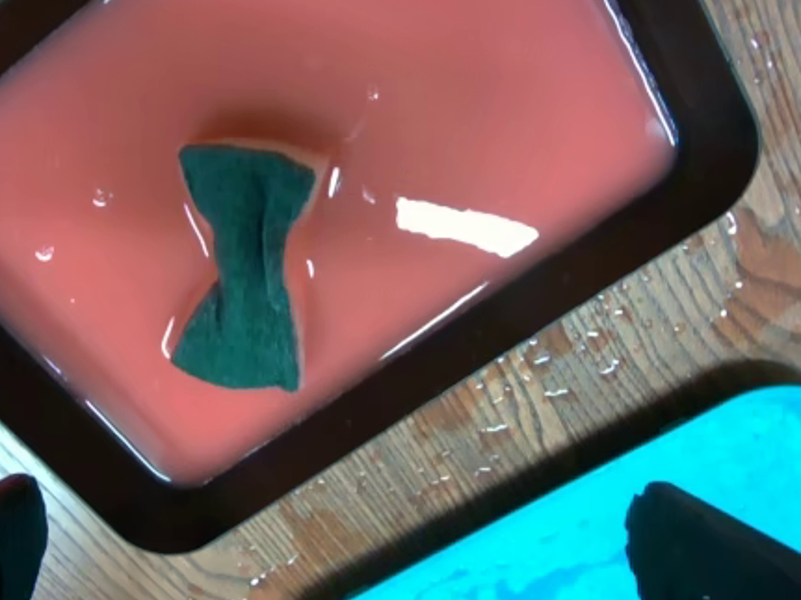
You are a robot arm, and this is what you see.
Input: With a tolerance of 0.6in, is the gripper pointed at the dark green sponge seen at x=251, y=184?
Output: no
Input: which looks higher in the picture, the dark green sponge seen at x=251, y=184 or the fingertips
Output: the dark green sponge seen at x=251, y=184
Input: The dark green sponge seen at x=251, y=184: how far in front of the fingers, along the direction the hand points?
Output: approx. 5.0in
